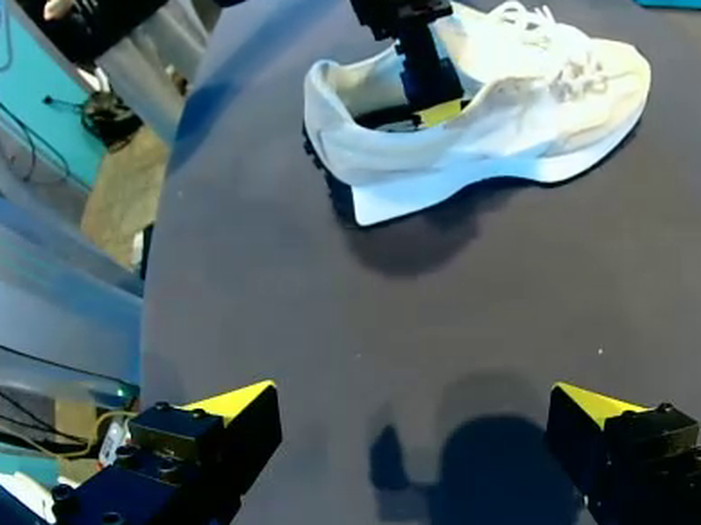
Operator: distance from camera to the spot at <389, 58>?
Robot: 24.5 cm
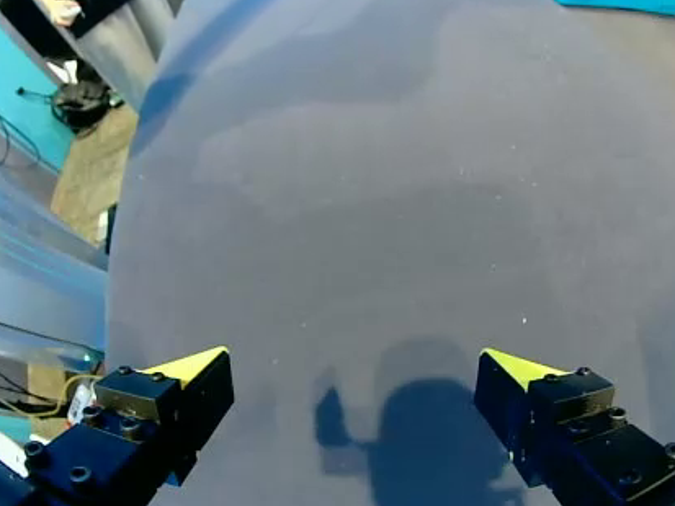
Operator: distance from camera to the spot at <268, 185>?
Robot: 31.7 cm
